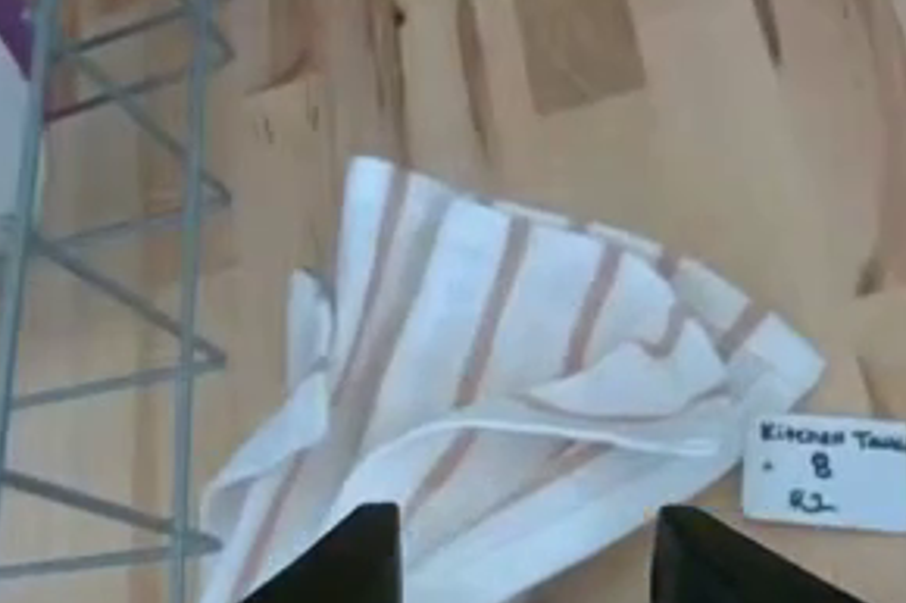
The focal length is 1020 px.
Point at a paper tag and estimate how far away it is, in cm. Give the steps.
Pixel: (832, 470)
Edges: (826, 526), (833, 417)
Apparent size = √((833 − 826)² + (526 − 417)²) = 109 px
True size ≈ 3.4 cm
Distance from the camera = focal length × true size / apparent size = 1020 × 3.4 / 109 = 31.8 cm
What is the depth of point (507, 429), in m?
0.306
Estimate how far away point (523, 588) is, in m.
0.296
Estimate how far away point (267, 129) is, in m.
0.444
